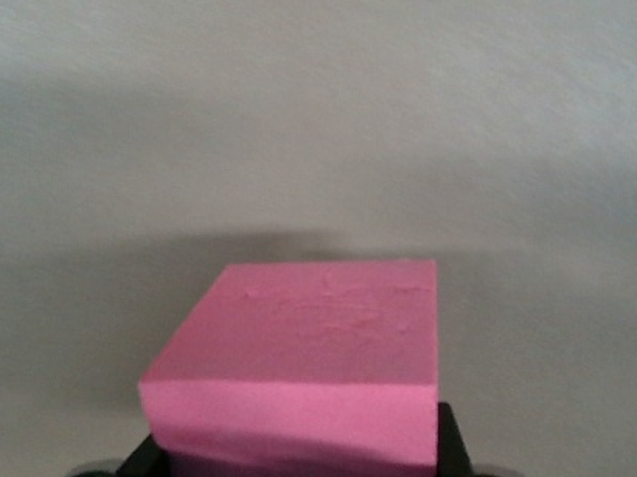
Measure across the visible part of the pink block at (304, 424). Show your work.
True size ≈ 5.8 cm
Edges: (149, 424), (435, 424)
Size in the image = 435 − 149 = 286 px
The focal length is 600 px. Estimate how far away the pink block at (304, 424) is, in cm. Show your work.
Distance = focal length × true size ÷ size in the image = 600 × 5.8 ÷ 286 = 12.2 cm
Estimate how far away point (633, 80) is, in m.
0.221
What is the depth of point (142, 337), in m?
0.226
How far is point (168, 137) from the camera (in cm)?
21.2
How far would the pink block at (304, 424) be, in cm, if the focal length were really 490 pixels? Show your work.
Distance = focal length × true size ÷ size in the image = 490 × 5.8 ÷ 286 = 9.9 cm
